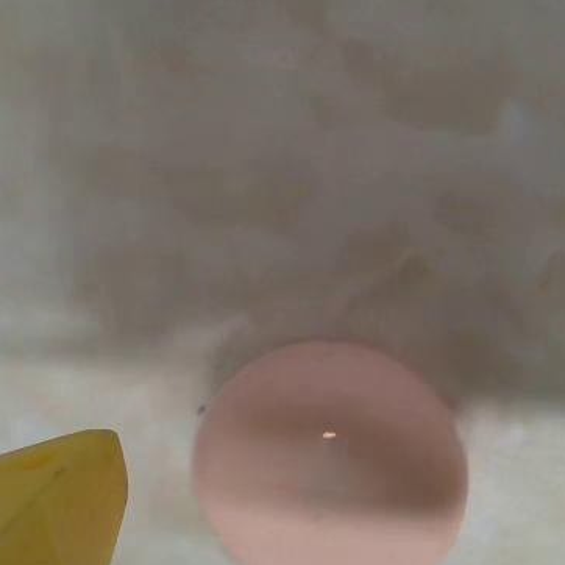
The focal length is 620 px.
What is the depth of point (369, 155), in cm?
10.6
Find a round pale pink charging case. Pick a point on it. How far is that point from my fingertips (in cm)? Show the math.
Where the fingertips would meet: at (352, 460), depth ≈ 9.3 cm
Round pale pink charging case: at (328, 464), depth ≈ 10.4 cm
Forward = object depth − fingertip depth = 10.4 − 9.3 = 1.1 cm
Right of the fingertips ≈ -0.4 cm
Down from the fingertips ≈ 0.5 cm
Distance = √(forward² + right² + down²) = √(1.1² + (-0.4)² + 0.5²) = 1.3 cm
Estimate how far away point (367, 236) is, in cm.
11.0
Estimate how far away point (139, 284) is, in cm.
11.8
